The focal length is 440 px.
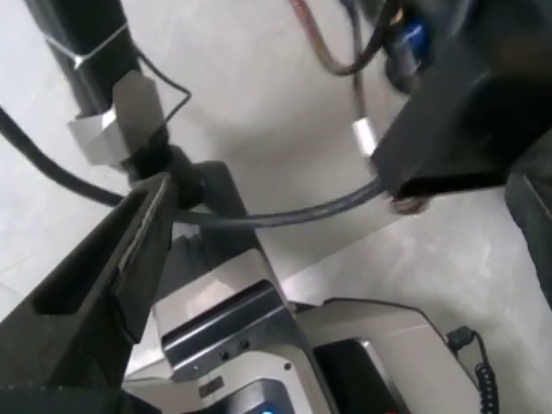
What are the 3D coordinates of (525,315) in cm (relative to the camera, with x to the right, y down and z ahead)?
(47.6, 20.6, 80.9)

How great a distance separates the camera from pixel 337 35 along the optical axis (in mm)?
706

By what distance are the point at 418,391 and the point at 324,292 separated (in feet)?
1.556

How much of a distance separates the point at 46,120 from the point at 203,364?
437mm

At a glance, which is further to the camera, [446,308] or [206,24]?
[446,308]

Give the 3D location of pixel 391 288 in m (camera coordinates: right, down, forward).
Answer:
(0.263, 0.184, 0.991)

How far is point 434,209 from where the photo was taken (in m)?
1.052

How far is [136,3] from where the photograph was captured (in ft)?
2.017

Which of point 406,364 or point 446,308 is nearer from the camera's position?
point 406,364

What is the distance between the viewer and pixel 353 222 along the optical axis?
3.373 feet

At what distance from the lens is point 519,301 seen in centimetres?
82.8

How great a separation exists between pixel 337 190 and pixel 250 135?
23.5cm

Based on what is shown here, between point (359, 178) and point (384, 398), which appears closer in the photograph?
point (384, 398)

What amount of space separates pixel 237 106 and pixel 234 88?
0.034m

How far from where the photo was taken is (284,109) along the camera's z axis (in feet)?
2.521

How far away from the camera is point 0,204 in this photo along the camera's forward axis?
0.771m

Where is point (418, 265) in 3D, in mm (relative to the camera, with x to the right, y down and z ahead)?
(326, 133, 990)

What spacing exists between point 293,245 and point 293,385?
58.4 centimetres

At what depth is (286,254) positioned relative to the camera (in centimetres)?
105.2

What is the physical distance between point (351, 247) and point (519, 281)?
39.2 cm

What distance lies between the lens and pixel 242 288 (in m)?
0.557
